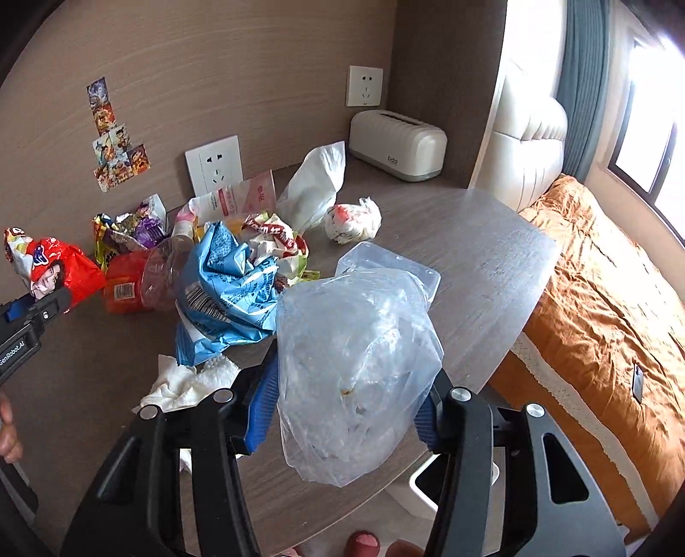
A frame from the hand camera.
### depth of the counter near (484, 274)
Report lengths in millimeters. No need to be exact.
277 mm

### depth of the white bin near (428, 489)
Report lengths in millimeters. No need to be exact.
481 mm

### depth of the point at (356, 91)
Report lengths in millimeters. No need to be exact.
397 mm

